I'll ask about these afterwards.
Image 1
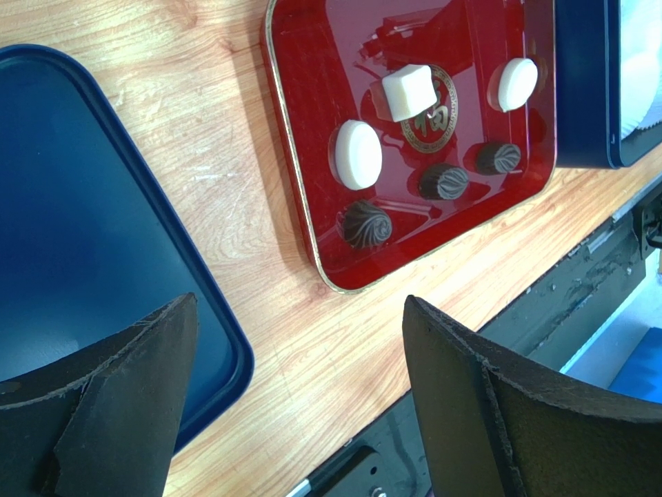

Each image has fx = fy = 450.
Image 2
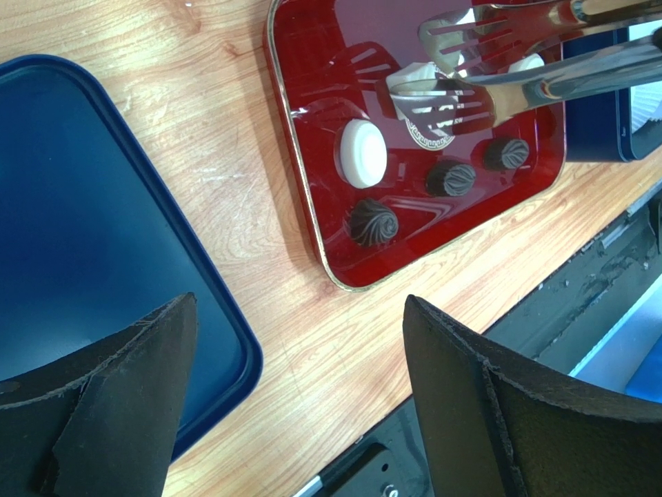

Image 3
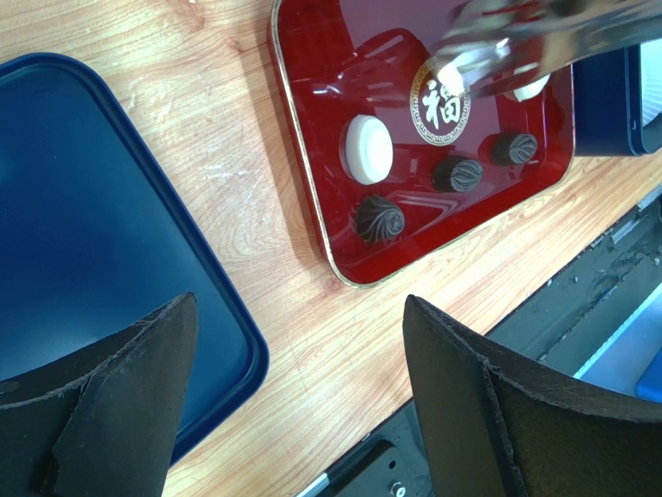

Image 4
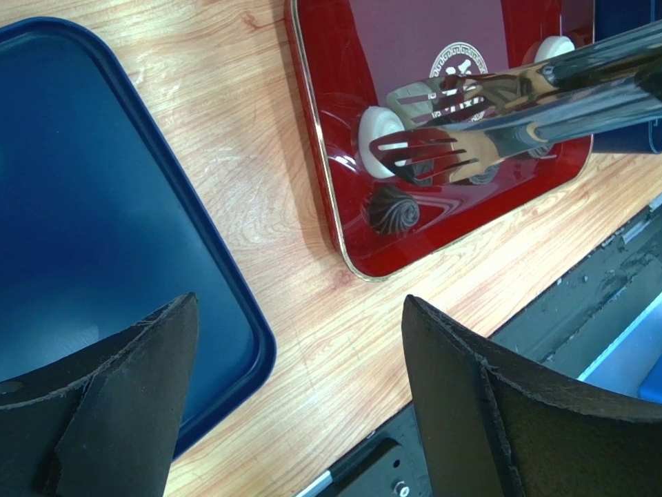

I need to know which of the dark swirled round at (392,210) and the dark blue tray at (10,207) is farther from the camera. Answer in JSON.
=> {"estimate": "dark swirled round"}
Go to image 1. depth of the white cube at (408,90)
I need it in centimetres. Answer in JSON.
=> {"estimate_cm": 25.9}
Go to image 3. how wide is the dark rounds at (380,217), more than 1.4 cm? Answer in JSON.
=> {"estimate": true}
